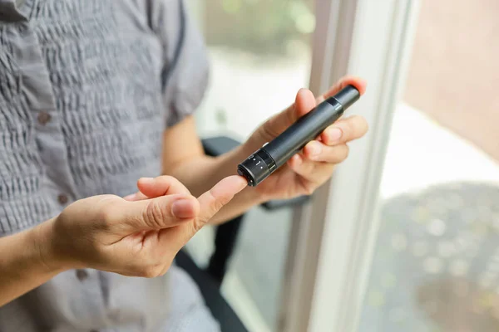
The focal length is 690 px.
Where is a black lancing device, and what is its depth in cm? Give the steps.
Position in the image: (296, 137)
Endpoints: (244, 177), (357, 90)
Span in pixels = sqrt((357 - 244)^2 + (177 - 90)^2) = 143 px
True span ≈ 9.8 cm
Depth = focal length * true span / span in pixels = 690 * 9.8 / 143 = 47.3 cm
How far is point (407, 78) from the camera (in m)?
0.601
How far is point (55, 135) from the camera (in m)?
0.542
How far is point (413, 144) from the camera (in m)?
0.628
